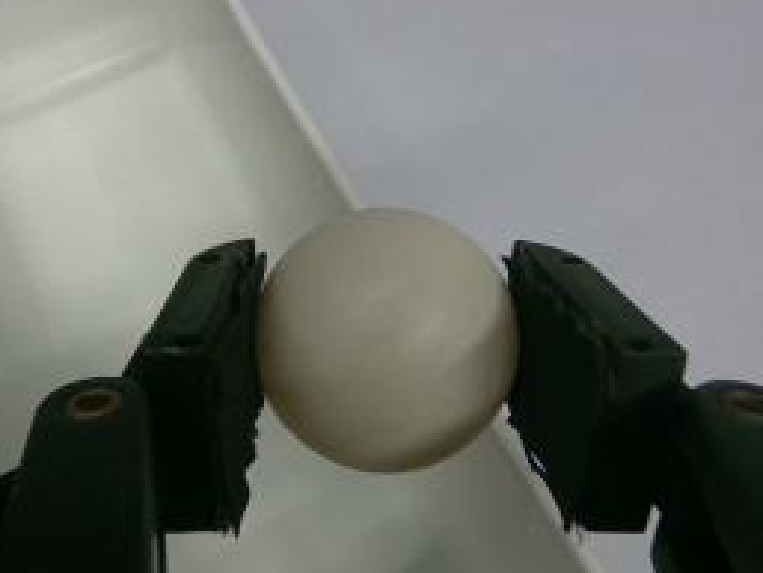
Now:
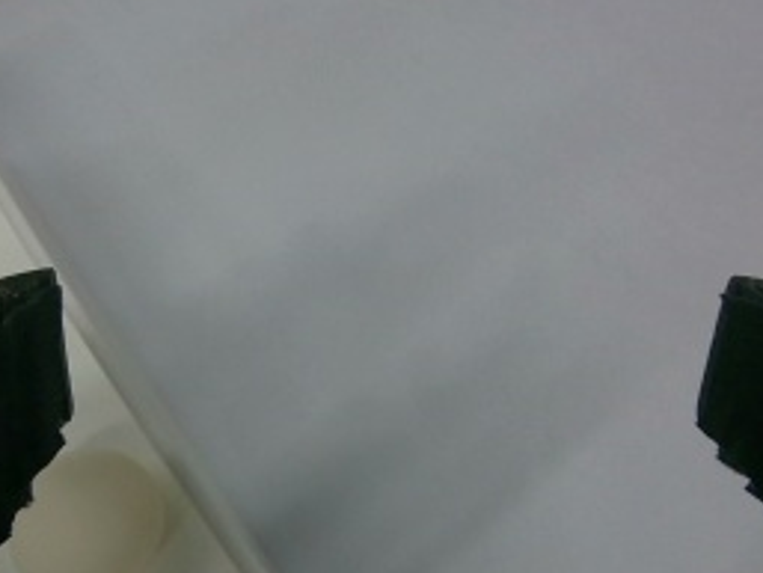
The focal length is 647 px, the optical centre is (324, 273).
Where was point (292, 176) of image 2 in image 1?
[449, 77]
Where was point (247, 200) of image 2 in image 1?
[404, 94]
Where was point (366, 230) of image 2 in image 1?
[516, 139]
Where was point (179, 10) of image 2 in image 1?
out of view
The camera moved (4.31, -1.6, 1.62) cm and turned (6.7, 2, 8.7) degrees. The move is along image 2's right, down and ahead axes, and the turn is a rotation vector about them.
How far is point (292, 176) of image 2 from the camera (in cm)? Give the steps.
Match in image 1: (449, 77)
Lens distortion: small
Corrected for the turn = (449, 77) rotated by (-6.7, -2, -8.7) degrees = (398, 143)
Disparity in x = 398 - 292 = 106 px
Pixels from centre = 398 - 324 = 74 px
Depth = (focal length · move right - pixels from centre · move ahead) / disparity = (647 · 4.31 - 74 · 1.62) / 106 = (2788.57 - 119.88) / 106 = 2668.69 / 106 = 25.2 cm
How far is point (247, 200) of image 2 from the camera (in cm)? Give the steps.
Match in image 1: (404, 94)
Lens distortion: small
Corrected for the turn = (404, 94) rotated by (-6.7, -2, -8.7) degrees = (358, 165)
Disparity in x = 358 - 247 = 111 px
Pixels from centre = 358 - 324 = 34 px
Depth = (focal length · move right - pixels from centre · move ahead) / disparity = (647 · 4.31 - 34 · 1.62) / 111 = (2788.57 - 55.08) / 111 = 2733.49 / 111 = 24.6 cm
